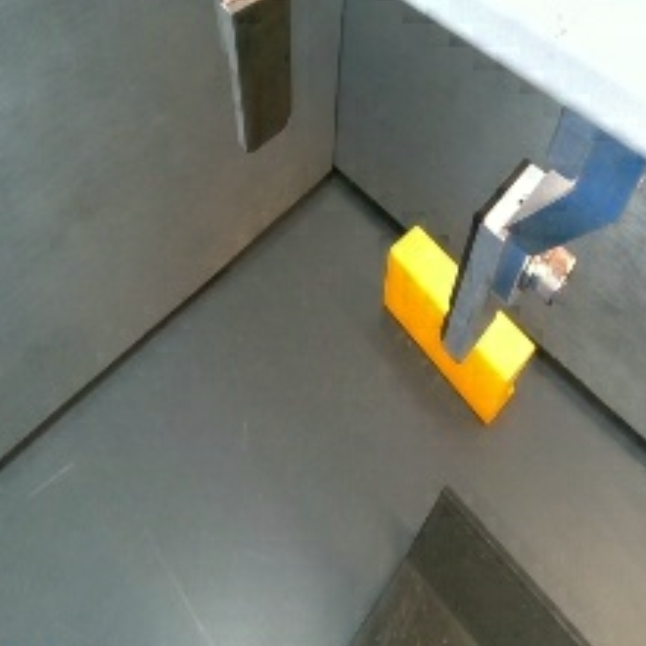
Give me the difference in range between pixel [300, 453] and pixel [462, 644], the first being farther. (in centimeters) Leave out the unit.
5.5
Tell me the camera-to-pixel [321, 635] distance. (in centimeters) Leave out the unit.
25.3
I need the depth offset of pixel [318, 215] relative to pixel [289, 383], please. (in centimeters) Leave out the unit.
7.0
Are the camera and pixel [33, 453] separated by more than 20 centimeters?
Yes
